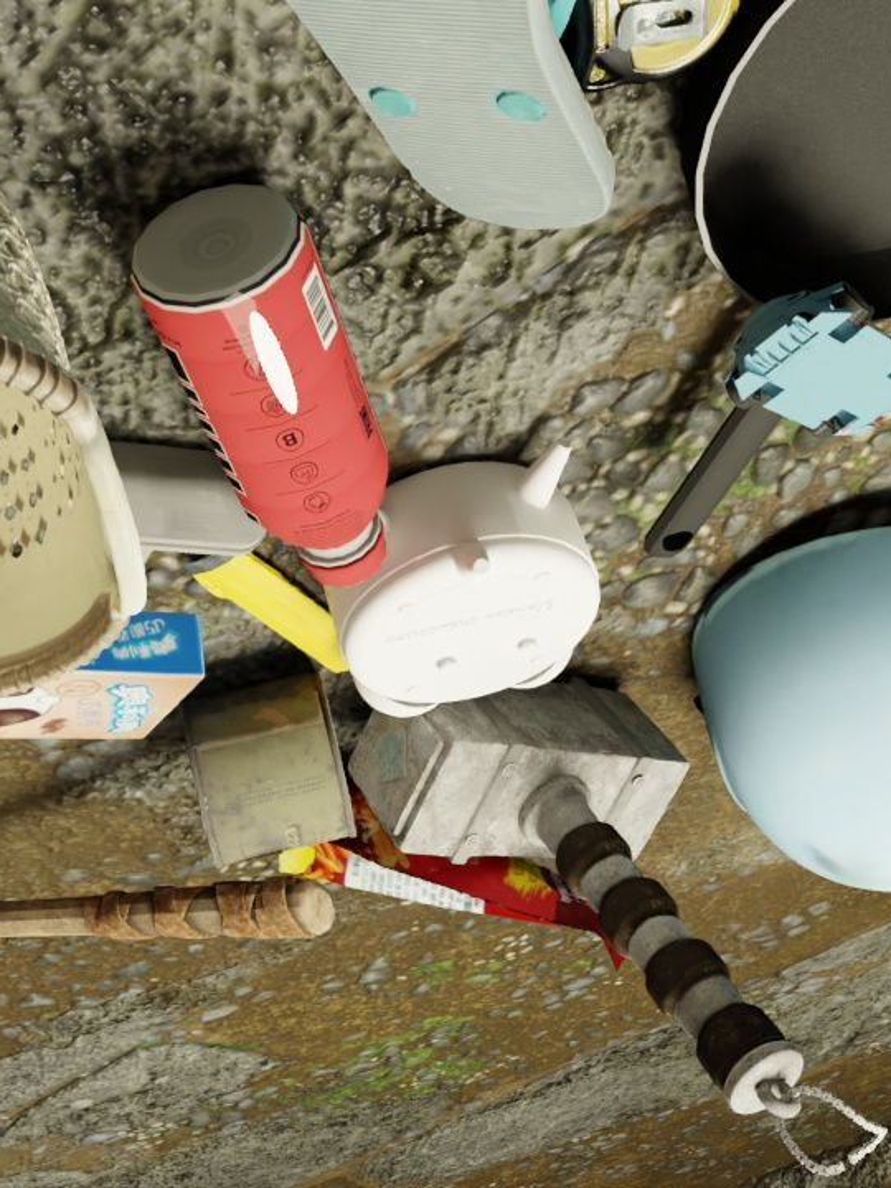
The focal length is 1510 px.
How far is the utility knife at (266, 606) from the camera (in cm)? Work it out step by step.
Opposite edges: (187, 565), (347, 670)
Physical span across the view: about 9.3 cm
Span in pixels = sqrt((347 - 187)^2 + (670 - 565)^2) = 191 px
Depth = focal length * physical span / span in pixels = 1510 * 9.3 / 191 = 73.5 cm
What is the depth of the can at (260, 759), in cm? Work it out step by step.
Opposite edges: (247, 688), (285, 850)
Physical span across the view: about 8.6 cm
Span in pixels = sqrt((285 - 247)^2 + (850 - 688)^2) = 166 px
Depth = focal length * physical span / span in pixels = 1510 * 8.6 / 166 = 78.2 cm
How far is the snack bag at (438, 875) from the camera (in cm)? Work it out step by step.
Opposite edges: (279, 856), (599, 923)
Physical span across the view: about 18.9 cm
Span in pixels = sqrt((599 - 279)^2 + (923 - 856)^2) = 327 px
Depth = focal length * physical span / span in pixels = 1510 * 18.9 / 327 = 87.3 cm
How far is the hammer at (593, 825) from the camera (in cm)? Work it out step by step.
Opposite edges: (366, 723), (885, 1133)
Physical span across the view: about 33.2 cm
Span in pixels = sqrt((885 - 366)^2 + (1133 - 723)^2) = 661 px
Depth = focal length * physical span / span in pixels = 1510 * 33.2 / 661 = 75.8 cm
